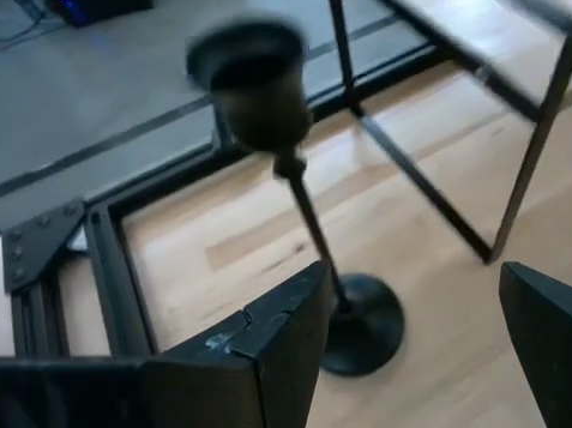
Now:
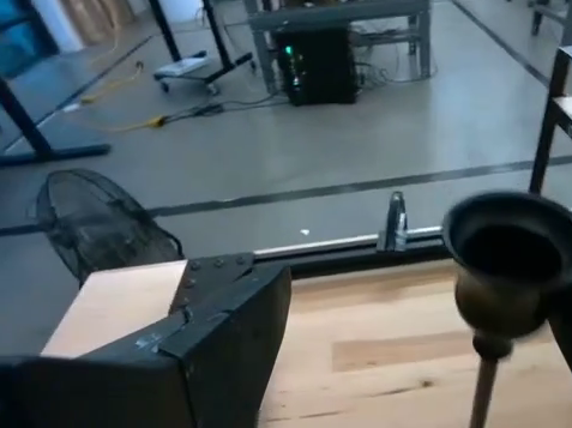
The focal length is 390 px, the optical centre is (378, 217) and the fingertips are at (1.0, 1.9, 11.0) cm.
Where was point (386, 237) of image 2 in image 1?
[220, 134]
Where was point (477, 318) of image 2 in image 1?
[259, 137]
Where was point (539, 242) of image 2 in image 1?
[273, 59]
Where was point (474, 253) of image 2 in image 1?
[225, 82]
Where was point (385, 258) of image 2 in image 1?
[224, 155]
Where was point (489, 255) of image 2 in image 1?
[239, 81]
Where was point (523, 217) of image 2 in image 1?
[252, 42]
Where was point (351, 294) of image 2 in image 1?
[208, 200]
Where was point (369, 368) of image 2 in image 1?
[246, 256]
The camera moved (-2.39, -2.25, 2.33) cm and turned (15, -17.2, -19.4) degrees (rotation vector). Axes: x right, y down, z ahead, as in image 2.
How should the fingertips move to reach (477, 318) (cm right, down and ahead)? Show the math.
In image 1: (259, 137)
Lens distortion: small
Without the rotation = (259, 137) rotated by (-15, 17.2, 19.4) degrees = (394, 227)
Parallax in y = 227 - 318 = -91 px
Pixels from centre = 227 - 217 = 10 px
Depth = (focal length × move down - pixels from centre × move ahead) / parallax = (390 × (-2.25) - 10 × 2.33) / (-91) = (-877.5 - 23.3) / (-91) = -900.8 / (-91) = 9.9 cm
Right of the camera = (x - centre x) × depth / focal length = (477 - 378) × 9.9 / 390 = 2.5 cm
Down from the camera = (y - centre y) × depth / focal length = (318 - 217) × 9.9 / 390 = 2.6 cm
Offset = (right, down, depth) - fingertips = (2.5, 2.6, 9.9) - (1.0, 1.9, 11.0) = (1.5, 0.7, -1.1) cm
Between the fingers? yes
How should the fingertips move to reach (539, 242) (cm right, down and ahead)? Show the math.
In image 1: (273, 59)
Lens distortion: small
Without the rotation = (273, 59) rotated by (-15, 17.2, 19.4) degrees = (431, 165)
Parallax in x = 431 - 539 = -108 px
Pixels from centre = 431 - 378 = 53 px
Depth = (focal length × move right - pixels from centre × move ahead) / parallax = (390 × (-2.39) - 53 × 2.33) / (-108) = (-932.1 - 123.49) / (-108) = -1055.59 / (-108) = 9.8 cm
Right of the camera = (x - centre x) × depth / focal length = (539 - 378) × 9.8 / 390 = 4.0 cm
Down from the camera = (y - centre y) × depth / focal length = (242 - 217) × 9.8 / 390 = 0.6 cm
Offset = (right, down, depth) - fingertips = (4.0, 0.6, 9.8) - (1.0, 1.9, 11.0) = (3.0, -1.3, -1.2) cm
Between the fingers? maybe
